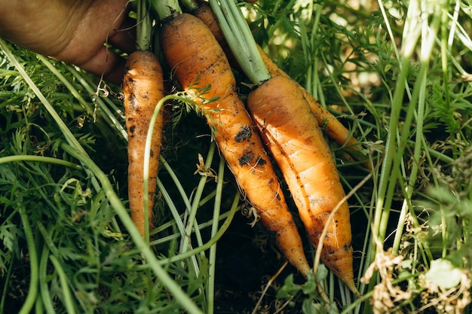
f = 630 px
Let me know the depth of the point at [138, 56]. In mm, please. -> 411 millimeters
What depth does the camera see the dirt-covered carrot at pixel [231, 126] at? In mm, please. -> 413 millimeters
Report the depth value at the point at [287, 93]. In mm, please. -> 414 millimeters
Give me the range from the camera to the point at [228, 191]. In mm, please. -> 476 millimeters
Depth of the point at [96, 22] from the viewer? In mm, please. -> 439 millimeters
